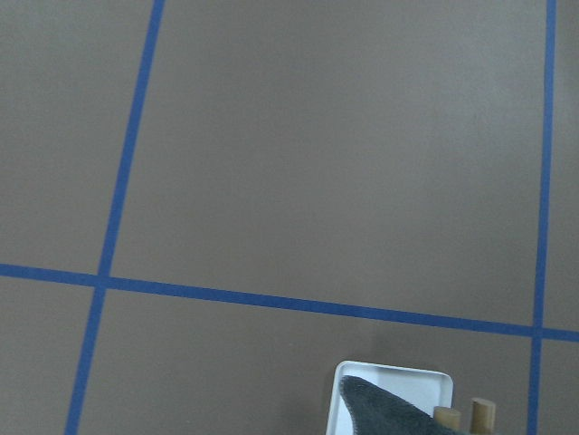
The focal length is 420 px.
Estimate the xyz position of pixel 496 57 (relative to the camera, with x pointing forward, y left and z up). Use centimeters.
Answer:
(43.2, -21.2, 16.7)

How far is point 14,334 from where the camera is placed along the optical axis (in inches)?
13.66

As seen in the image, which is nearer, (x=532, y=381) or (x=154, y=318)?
(x=154, y=318)

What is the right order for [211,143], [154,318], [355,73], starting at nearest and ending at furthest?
[154,318] → [211,143] → [355,73]

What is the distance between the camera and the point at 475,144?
16.44 inches

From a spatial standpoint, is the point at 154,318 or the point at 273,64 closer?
the point at 154,318

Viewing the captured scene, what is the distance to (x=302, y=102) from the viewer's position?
0.40 m

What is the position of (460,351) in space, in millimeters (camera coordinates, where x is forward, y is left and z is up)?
(391, -159, -122)

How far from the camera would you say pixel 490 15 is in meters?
0.44

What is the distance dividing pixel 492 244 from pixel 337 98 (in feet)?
0.67

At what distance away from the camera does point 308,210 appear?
38.9 centimetres

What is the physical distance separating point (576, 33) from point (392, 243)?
0.31 metres

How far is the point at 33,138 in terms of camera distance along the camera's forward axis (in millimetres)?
367

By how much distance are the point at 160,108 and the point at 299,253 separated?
0.601 ft

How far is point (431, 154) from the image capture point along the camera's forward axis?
41.1cm

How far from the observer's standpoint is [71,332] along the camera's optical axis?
353mm

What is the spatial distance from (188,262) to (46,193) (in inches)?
5.33

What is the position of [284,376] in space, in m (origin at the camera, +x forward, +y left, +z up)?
(0.369, 0.005, -0.137)

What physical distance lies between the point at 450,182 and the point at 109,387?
359 mm

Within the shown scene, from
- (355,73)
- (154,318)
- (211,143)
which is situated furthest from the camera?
(355,73)

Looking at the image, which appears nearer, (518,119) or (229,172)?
(229,172)

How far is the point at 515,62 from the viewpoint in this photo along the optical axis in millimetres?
434

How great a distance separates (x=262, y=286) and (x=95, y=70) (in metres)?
0.25
